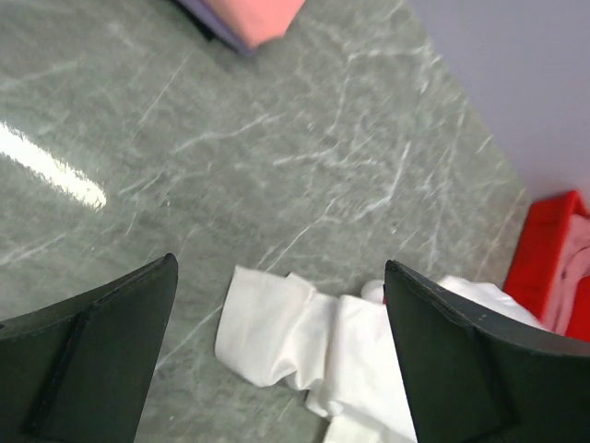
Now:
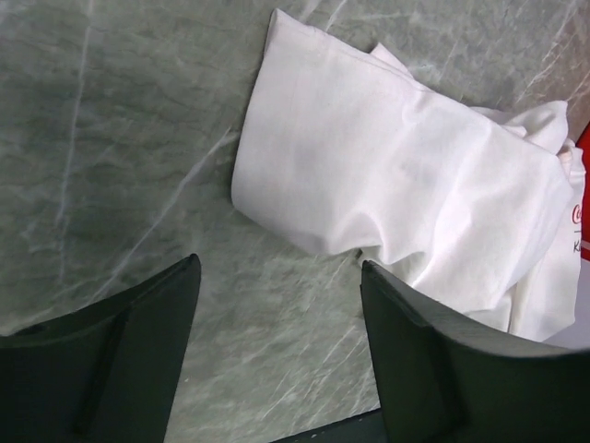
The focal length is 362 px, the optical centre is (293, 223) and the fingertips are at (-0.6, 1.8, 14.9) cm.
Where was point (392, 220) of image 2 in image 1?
[301, 359]
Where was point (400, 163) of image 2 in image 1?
[303, 329]
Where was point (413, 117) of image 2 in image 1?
[308, 305]
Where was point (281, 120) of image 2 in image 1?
[240, 313]
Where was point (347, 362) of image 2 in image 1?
out of view
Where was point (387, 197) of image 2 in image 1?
[298, 347]
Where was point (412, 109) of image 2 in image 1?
[307, 301]
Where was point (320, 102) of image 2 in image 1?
[260, 302]
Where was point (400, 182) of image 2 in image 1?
[304, 339]
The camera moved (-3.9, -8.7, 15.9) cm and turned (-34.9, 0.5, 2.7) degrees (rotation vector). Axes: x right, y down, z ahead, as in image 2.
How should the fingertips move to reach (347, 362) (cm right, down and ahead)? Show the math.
In image 1: out of view, so can't triangulate
Depth ~ 32.4 cm
Right of the camera = (x - centre x) * depth / focal length = (347 - 293) * 32.4 / 362 = 4.8 cm
Down from the camera = (y - centre y) * depth / focal length = (362 - 223) * 32.4 / 362 = 12.4 cm
From the fingertips = (right, down, depth) - fingertips = (4.8, 12.4, 32.4) - (-0.6, 1.8, 14.9) = (5.4, 10.6, 17.5) cm
Would closing now pinch that exact spot? no
